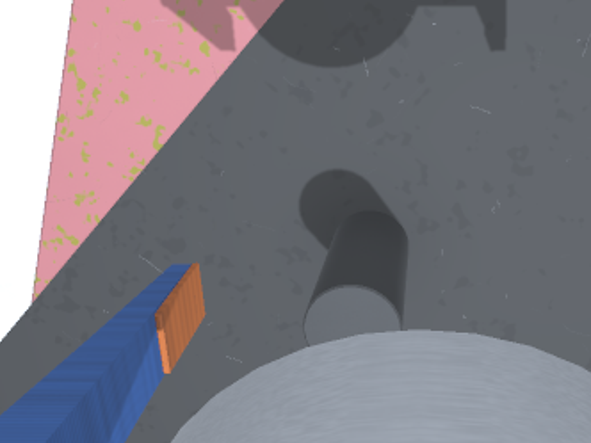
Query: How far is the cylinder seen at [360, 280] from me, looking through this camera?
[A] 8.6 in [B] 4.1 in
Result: [A]
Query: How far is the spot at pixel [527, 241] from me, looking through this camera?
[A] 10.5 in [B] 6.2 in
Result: [A]
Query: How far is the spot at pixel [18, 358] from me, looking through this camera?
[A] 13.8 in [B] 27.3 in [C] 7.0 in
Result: [A]
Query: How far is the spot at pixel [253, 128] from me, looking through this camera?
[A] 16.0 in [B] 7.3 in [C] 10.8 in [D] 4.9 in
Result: [C]
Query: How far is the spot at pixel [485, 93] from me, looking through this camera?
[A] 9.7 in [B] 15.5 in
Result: [A]
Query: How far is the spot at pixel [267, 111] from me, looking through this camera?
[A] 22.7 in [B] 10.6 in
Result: [B]
